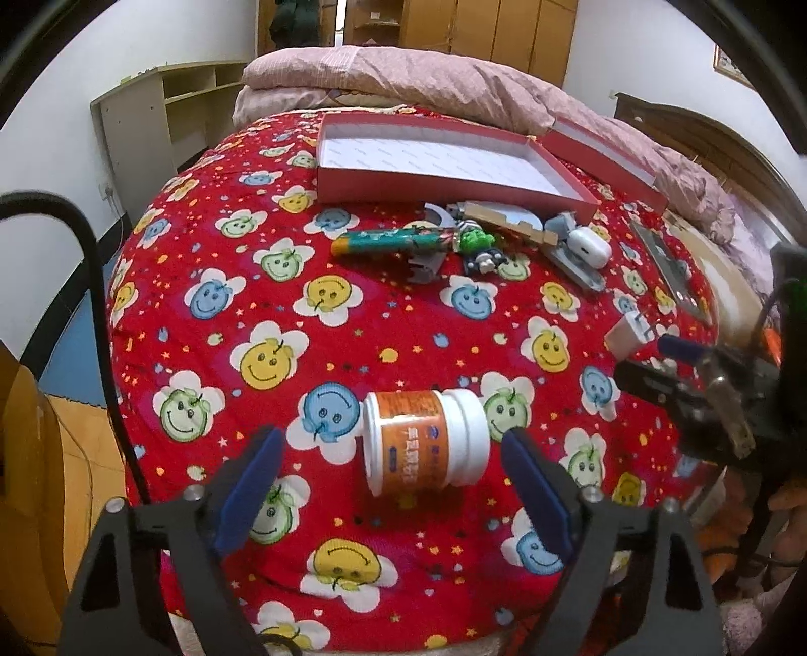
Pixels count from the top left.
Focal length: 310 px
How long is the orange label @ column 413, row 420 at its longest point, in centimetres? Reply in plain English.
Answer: The physical length of the orange label @ column 413, row 420 comes to roughly 3.5 cm.
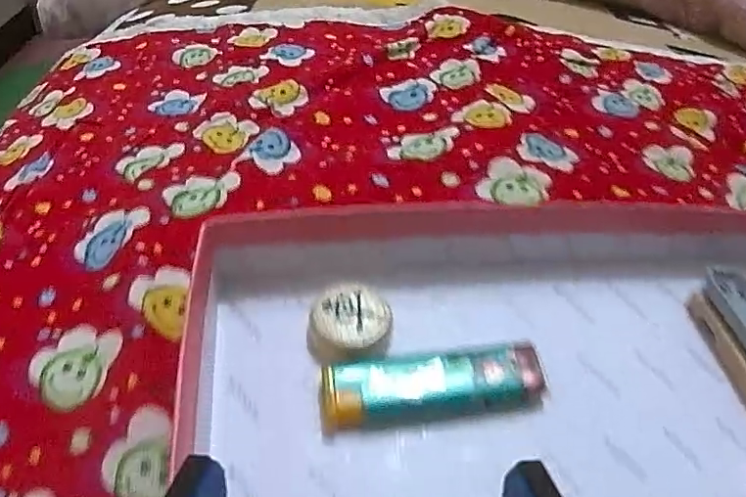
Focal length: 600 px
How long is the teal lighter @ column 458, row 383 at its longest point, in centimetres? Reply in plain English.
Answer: The physical length of the teal lighter @ column 458, row 383 comes to roughly 7.9 cm.
